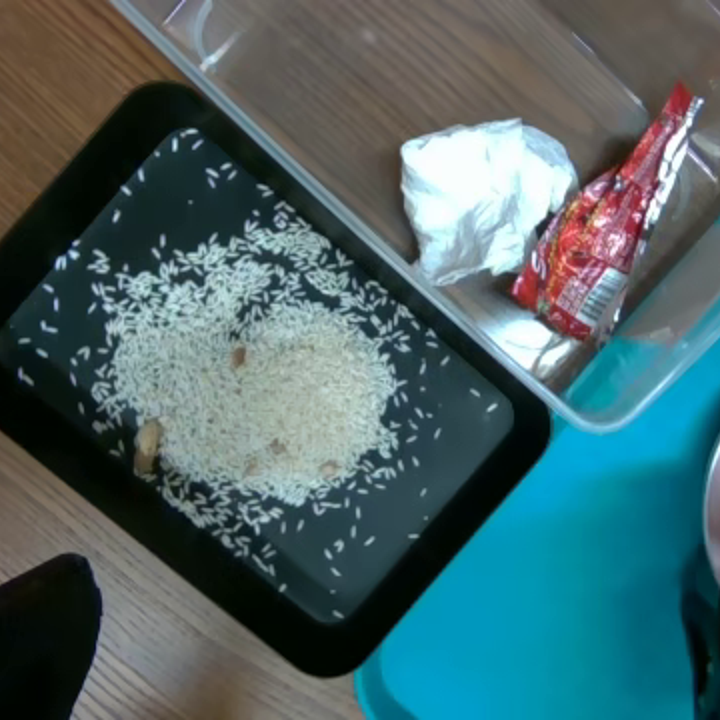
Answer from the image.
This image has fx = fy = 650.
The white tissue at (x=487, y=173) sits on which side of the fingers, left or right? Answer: Right!
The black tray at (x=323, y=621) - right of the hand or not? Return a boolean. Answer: false
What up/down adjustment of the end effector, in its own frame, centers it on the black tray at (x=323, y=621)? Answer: For the arm to point straight at the black tray at (x=323, y=621), its up/down shift in the gripper's frame is 22.0 cm down.
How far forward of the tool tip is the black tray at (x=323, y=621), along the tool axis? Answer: About 19.3 cm along the axis.
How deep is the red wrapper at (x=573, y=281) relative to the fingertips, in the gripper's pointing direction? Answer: The red wrapper at (x=573, y=281) is 24.2 cm ahead.
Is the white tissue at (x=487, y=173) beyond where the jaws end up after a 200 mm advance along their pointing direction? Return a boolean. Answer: true
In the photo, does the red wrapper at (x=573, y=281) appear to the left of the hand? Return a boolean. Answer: false
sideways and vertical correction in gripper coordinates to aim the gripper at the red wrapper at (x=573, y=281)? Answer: Move 8.0 cm to the right and 3.5 cm down.
